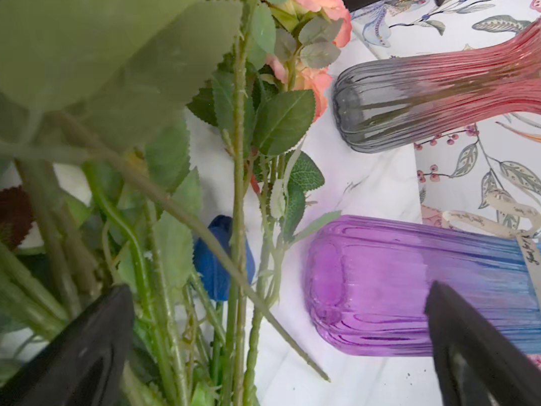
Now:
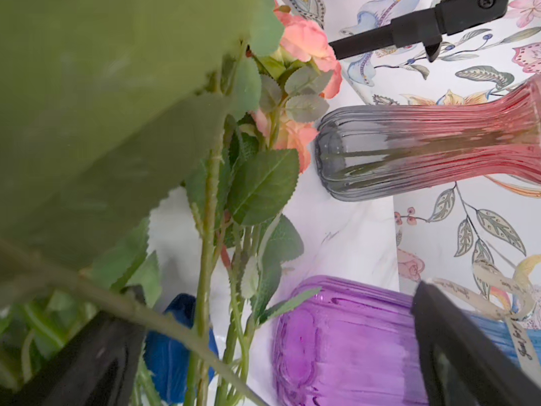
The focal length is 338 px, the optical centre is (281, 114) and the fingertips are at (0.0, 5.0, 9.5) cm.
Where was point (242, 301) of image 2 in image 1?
[272, 222]
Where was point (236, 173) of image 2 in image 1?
[260, 115]
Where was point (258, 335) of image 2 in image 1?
[290, 264]
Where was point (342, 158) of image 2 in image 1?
[359, 111]
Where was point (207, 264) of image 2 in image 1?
[239, 188]
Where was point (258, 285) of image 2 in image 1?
[285, 208]
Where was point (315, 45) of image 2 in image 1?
out of view
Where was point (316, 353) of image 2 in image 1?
[343, 276]
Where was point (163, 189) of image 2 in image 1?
[197, 80]
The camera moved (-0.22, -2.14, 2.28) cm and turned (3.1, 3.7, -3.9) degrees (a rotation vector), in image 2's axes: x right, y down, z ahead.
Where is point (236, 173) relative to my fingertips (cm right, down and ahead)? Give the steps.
In image 1: (260, 115)
Lens distortion: small
Corrected for the turn = (260, 115) rotated by (-3.1, -3.7, 3.9) degrees = (237, 131)
Disparity in y = 131 - 173 = -42 px
Pixels from centre = 131 - 114 = 17 px
Depth = (focal length * move down - pixels from centre * move ahead) / disparity = (338 * (-2.14) - 17 * 2.28) / (-42) = (-723.32 - 38.76) / (-42) = -762.08 / (-42) = 18.1 cm
Right of the camera ~ -2.4 cm
Down from the camera ~ 3.0 cm
From the fingertips = (right, down, depth) - fingertips = (-2.4, 3.0, 18.1) - (0.0, 5.0, 9.5) = (-2.4, -2.0, 8.6) cm
If I closed now, would that point be between the fingertips? no
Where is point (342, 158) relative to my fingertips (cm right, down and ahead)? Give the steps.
In image 1: (359, 111)
Lens distortion: small, but non-square pixels can throw off triangulation
Depth by eye ~ 35.7 cm
Right of the camera ~ 6.4 cm
Down from the camera ~ 4.4 cm
From the fingertips = (right, down, depth) - fingertips = (6.4, 4.4, 35.7) - (0.0, 5.0, 9.5) = (6.4, -0.6, 26.2) cm
If I closed now, would that point be between the fingertips? no
